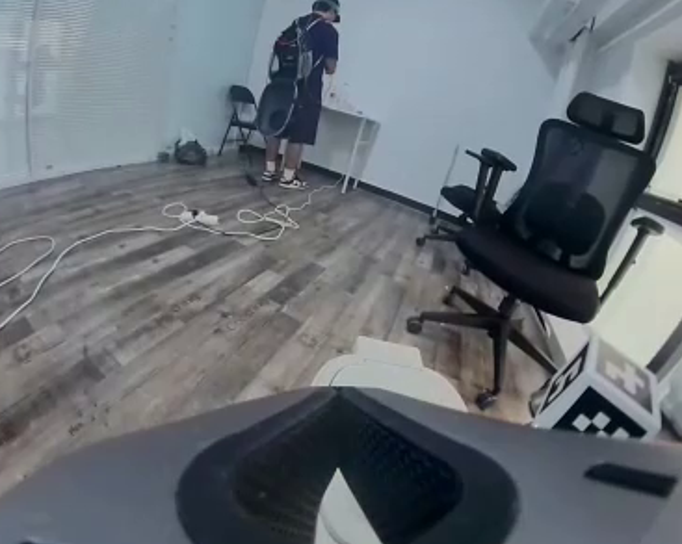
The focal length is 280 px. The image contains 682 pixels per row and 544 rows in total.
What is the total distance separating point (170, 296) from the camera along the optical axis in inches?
36.61

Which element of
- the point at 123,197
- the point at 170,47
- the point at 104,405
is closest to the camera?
the point at 104,405

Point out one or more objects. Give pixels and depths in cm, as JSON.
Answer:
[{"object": "white trash bin", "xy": [385, 372], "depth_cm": 39.3}]

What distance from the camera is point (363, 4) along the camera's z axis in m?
2.119

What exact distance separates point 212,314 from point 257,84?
119.45 inches

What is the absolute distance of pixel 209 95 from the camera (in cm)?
237.0

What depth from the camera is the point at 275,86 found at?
6.057 ft

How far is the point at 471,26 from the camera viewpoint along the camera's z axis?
1923 mm

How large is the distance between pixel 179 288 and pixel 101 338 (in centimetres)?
34.4

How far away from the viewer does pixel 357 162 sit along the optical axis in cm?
288.5

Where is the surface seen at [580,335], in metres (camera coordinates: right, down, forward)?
(1.403, 0.398, 1.367)

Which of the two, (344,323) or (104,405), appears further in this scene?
(344,323)

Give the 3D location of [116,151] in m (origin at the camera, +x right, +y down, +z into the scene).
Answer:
(-1.855, -0.964, 1.792)

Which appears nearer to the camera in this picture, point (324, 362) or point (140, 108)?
point (324, 362)

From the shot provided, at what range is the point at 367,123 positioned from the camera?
2673mm

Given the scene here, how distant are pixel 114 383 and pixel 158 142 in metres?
2.390

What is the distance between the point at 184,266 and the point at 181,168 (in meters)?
1.549

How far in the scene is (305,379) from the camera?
0.818 m
